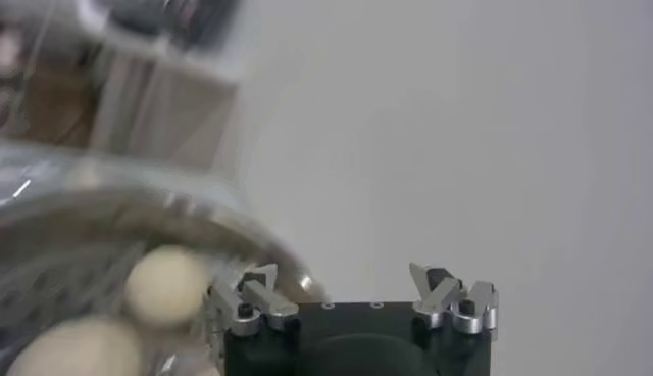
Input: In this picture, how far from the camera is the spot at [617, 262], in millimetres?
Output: 348mm
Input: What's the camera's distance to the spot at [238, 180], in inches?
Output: 33.7in
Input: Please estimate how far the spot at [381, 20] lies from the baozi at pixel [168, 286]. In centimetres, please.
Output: 53.3cm
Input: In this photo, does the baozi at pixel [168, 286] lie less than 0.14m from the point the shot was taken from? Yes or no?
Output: No
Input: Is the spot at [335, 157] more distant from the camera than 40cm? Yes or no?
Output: Yes
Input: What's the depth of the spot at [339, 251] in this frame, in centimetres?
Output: 59.8cm
